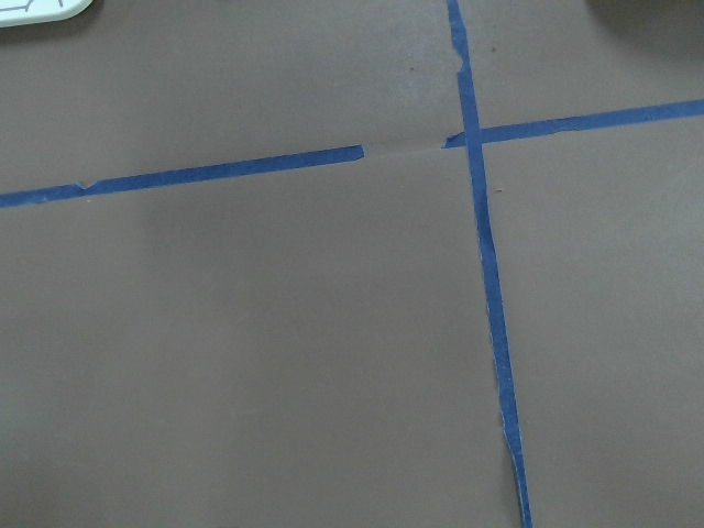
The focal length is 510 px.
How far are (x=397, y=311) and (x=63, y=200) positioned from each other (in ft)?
0.79

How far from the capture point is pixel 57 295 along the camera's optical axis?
34.5 cm

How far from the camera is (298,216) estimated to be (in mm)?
338

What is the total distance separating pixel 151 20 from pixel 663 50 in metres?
0.35

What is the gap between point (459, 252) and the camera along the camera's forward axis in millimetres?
328

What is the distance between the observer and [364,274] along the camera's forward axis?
331 millimetres

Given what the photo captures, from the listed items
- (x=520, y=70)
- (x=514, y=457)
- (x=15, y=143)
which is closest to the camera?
(x=514, y=457)

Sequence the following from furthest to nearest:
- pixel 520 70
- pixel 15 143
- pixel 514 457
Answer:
pixel 15 143 → pixel 520 70 → pixel 514 457

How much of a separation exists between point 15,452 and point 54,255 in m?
0.13

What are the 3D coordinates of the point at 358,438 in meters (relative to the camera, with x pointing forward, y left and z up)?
(0.323, -0.003, -0.112)

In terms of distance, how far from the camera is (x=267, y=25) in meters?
0.35

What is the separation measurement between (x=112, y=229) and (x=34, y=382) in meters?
0.12

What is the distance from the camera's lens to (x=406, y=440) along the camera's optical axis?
32.0cm

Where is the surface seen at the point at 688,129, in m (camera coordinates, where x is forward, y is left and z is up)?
(0.324, -0.214, 0.085)

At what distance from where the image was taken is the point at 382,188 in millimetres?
335

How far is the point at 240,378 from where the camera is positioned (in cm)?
33.2

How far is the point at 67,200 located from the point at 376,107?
0.22 metres

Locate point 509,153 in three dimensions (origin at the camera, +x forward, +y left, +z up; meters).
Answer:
(0.331, -0.102, 0.071)

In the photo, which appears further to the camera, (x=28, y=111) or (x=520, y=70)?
(x=28, y=111)

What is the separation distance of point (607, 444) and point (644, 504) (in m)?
0.04

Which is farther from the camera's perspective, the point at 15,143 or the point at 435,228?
the point at 15,143

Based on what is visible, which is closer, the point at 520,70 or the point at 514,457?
the point at 514,457

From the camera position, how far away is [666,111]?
326 mm
